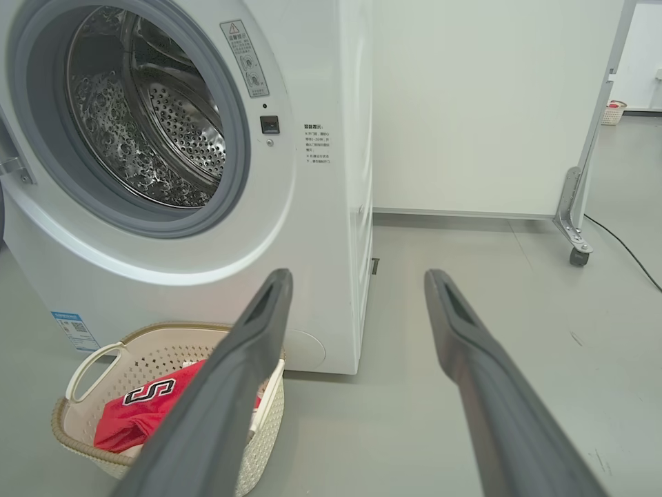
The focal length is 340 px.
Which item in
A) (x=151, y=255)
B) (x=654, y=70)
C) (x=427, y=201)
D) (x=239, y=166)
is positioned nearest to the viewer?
(x=239, y=166)

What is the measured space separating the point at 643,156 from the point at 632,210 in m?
0.912

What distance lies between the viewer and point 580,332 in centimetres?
70.1

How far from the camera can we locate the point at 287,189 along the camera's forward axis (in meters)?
0.461

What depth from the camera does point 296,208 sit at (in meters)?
0.454

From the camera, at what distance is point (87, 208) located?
531 millimetres

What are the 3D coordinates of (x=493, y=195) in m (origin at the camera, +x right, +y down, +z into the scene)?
(0.496, -0.161, 1.023)

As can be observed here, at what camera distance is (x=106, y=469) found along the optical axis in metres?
0.428

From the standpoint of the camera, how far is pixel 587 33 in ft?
2.551

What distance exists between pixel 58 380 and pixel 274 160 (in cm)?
66.1

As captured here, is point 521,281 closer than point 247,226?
No

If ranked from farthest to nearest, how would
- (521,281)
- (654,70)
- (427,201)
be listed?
1. (654,70)
2. (427,201)
3. (521,281)

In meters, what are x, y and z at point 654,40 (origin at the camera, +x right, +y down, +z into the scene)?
(2.602, -1.687, 2.580)

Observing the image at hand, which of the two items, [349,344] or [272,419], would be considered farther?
[349,344]

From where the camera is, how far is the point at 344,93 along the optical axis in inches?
15.13

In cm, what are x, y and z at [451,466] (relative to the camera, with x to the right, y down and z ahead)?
(18.5, 33.6, 48.3)

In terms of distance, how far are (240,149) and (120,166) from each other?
0.326 metres

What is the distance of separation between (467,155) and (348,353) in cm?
70.1

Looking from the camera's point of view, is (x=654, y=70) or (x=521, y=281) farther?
(x=654, y=70)

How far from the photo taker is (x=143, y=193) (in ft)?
1.994

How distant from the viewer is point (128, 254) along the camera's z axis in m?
0.556

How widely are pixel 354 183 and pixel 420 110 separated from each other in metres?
0.586

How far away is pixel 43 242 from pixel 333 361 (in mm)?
520
